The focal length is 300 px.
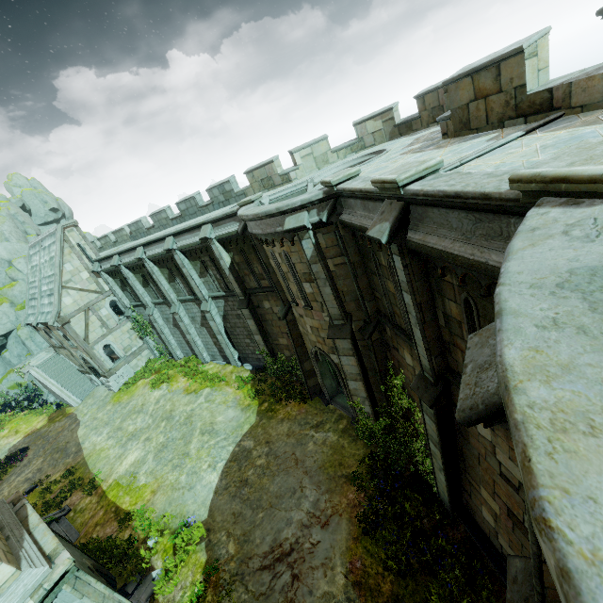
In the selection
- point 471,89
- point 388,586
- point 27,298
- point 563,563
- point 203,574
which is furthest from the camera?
point 27,298

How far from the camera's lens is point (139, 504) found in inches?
564

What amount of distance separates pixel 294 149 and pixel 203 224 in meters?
6.38

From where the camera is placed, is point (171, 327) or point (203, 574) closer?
point (203, 574)

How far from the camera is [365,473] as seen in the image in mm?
11617

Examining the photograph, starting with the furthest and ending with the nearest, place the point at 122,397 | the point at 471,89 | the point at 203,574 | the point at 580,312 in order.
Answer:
the point at 122,397 > the point at 203,574 > the point at 471,89 > the point at 580,312

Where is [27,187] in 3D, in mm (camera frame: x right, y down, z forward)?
(-44114, -18450, 48594)

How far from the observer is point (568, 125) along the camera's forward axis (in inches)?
206

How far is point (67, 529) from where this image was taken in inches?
591

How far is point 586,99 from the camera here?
5449mm

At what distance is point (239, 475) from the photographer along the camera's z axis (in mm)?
14031

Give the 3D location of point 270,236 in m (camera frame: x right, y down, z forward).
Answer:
(-1.13, -2.42, 11.14)

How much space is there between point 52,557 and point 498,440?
11278mm

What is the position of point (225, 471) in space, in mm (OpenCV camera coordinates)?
(-3602, 8078, 14320)

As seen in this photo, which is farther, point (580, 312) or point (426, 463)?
point (426, 463)

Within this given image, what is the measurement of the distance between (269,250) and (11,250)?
123 ft

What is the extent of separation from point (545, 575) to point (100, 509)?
19095 mm

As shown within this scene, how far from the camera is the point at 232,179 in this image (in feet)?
61.1

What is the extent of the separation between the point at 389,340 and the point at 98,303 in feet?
81.7

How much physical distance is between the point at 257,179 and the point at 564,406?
1822 cm

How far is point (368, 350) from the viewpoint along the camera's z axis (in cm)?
1173

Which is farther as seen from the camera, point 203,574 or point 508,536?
point 203,574

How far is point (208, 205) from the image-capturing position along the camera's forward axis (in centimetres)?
2041
